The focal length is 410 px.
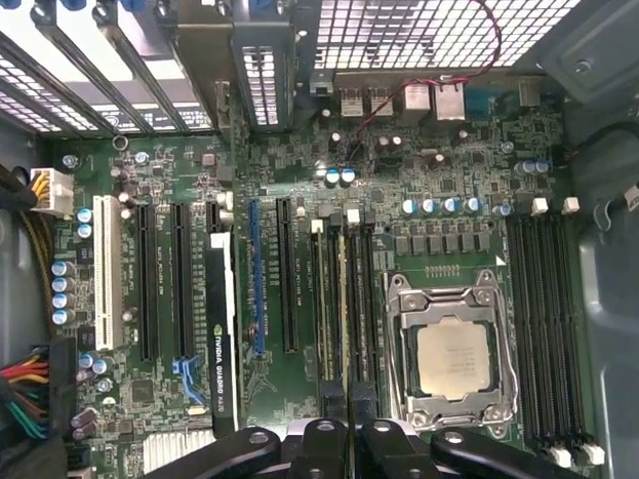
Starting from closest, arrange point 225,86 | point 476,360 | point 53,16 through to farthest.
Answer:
point 53,16 → point 225,86 → point 476,360

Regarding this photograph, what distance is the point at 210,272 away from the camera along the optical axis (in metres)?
0.173

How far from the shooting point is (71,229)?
236 millimetres

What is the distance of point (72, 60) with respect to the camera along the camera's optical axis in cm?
16.0

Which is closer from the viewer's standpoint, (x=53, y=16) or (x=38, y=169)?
(x=53, y=16)

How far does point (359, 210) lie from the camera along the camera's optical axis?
9.83 inches

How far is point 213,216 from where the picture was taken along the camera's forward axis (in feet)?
0.774

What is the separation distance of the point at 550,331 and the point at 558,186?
0.307ft

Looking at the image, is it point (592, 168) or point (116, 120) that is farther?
point (592, 168)

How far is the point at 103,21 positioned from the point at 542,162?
245 mm

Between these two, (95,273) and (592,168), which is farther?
(592,168)

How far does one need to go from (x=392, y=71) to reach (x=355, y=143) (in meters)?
0.044

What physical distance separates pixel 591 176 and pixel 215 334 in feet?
0.775

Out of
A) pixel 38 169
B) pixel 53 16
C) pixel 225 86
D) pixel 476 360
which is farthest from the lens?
pixel 476 360

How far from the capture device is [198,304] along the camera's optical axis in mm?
236

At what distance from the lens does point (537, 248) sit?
0.256 meters

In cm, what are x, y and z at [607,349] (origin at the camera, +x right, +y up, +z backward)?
(17.3, -6.6, -24.0)

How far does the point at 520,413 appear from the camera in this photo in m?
0.246

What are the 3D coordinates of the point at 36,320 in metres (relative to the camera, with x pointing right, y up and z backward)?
(-0.157, -0.045, -0.222)

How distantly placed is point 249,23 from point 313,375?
0.609 ft

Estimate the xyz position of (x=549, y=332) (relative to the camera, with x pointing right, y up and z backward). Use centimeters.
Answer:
(14.3, -5.8, -25.1)

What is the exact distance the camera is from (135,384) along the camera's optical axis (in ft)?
0.759

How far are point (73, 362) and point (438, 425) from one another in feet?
0.694
